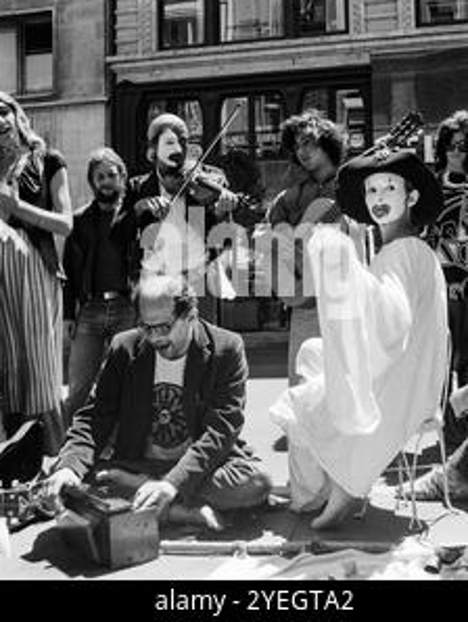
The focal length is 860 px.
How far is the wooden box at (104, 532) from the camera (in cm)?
270.1
